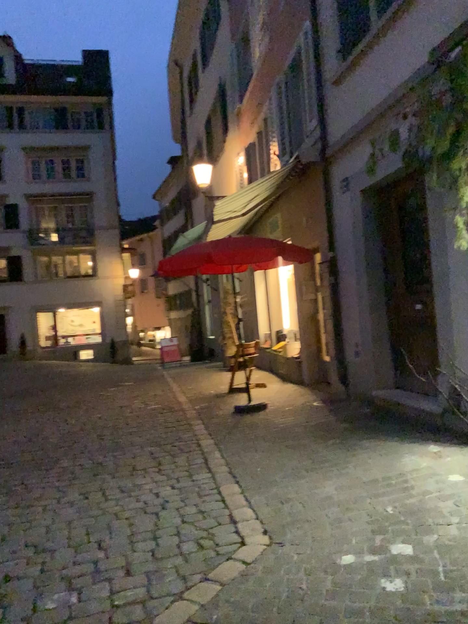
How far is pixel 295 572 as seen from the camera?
2482mm

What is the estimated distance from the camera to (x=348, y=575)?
2400mm

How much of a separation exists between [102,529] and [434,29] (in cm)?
439

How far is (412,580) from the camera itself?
2297 mm

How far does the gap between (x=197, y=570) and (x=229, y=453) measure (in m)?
1.87

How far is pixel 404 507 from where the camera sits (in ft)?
9.92

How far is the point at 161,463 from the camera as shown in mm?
4441

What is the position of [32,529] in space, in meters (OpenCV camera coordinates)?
(-1.28, 1.42, 3.29)

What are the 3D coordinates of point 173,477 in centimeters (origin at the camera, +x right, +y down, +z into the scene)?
(-47, 135, 405)

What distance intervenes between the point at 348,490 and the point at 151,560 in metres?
1.35

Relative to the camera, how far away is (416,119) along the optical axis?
3.83 meters

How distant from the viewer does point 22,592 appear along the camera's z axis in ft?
8.36

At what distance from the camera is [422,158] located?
3.78 m

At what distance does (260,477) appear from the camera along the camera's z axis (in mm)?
3818

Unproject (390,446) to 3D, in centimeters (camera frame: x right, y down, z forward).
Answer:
(124, 112, 411)
